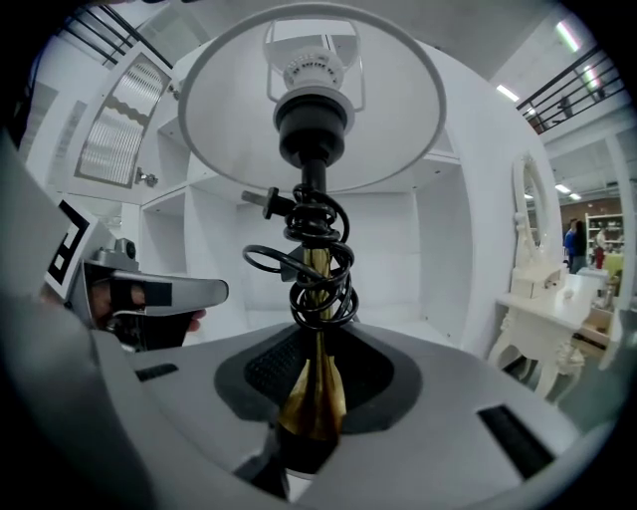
pixel x=442, y=212 z distance from camera - 36.7 centimeters
pixel x=219, y=192/pixel x=198, y=298 farther from lens - pixel x=219, y=192
pixel x=259, y=207 depth - 55.3 centimeters
depth of pixel x=237, y=290 - 51.4 centimeters
pixel x=330, y=243 distance to camera - 9.8 centimeters
camera-to-pixel x=460, y=257 distance - 31.3 centimeters
